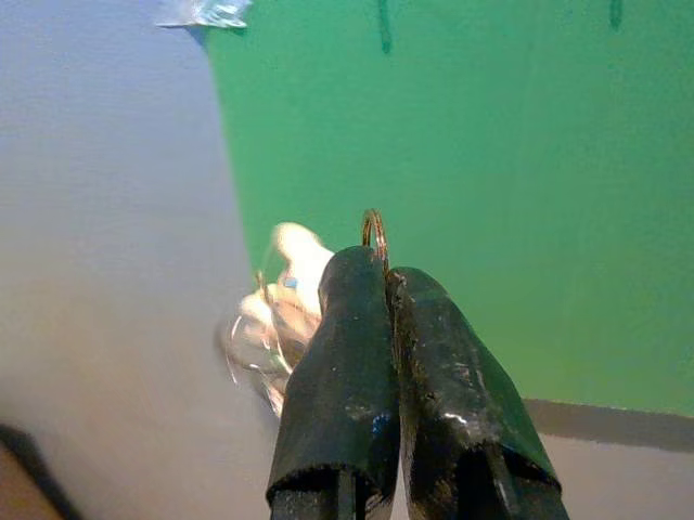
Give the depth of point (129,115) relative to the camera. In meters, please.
0.257 meters

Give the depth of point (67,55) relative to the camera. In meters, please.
0.248 meters

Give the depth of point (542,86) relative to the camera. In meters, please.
0.198 meters

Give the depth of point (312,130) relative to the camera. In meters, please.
0.231 meters

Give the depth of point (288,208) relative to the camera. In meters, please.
0.255 meters

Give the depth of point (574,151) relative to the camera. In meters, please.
0.208 meters

